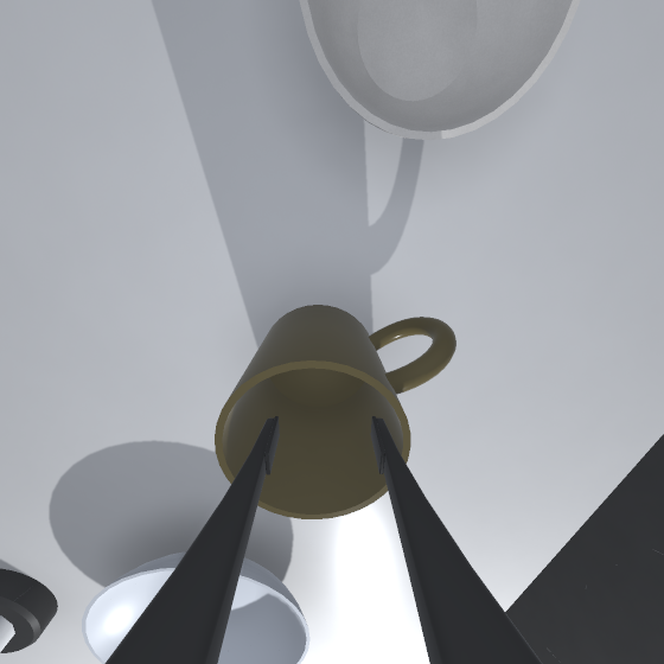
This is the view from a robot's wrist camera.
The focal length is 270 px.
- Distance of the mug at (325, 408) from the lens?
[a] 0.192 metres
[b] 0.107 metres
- a
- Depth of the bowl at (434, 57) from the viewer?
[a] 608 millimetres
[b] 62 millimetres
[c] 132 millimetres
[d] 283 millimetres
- c
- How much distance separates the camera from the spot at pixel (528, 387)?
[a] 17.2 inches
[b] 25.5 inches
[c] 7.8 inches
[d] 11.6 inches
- c
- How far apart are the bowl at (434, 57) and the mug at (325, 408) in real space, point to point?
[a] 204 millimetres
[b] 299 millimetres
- a
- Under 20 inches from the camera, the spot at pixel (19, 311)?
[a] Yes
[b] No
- a
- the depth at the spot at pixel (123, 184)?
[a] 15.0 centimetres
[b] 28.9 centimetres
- a
